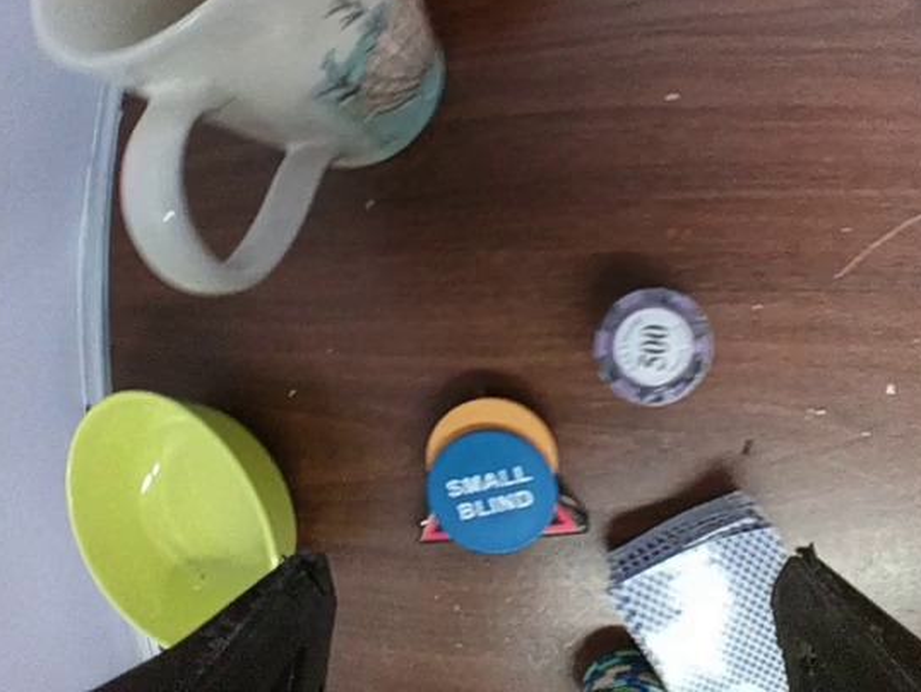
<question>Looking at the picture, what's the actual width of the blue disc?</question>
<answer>2 inches.</answer>
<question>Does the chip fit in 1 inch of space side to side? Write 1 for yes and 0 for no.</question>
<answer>0</answer>
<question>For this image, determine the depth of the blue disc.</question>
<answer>8 inches.</answer>
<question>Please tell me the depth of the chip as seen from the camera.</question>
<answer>8 inches.</answer>
